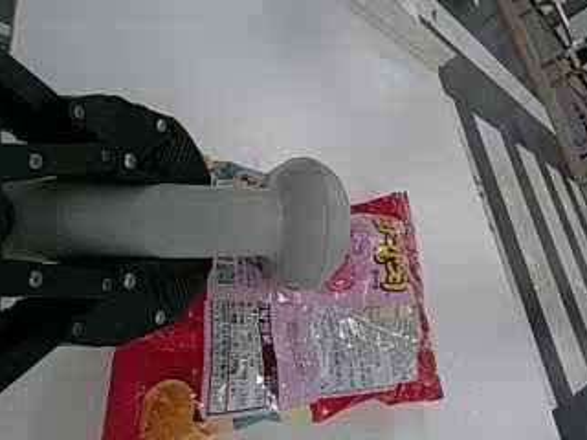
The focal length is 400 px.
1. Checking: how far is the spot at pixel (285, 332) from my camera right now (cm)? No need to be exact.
About 24 centimetres.
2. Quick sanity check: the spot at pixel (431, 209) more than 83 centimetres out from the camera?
Nope.
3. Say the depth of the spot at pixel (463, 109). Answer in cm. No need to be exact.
About 309 centimetres.
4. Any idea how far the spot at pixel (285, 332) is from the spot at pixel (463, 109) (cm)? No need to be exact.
About 332 centimetres.
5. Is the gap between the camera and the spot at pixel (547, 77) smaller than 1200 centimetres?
Yep.
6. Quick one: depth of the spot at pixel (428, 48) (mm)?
About 663 millimetres.
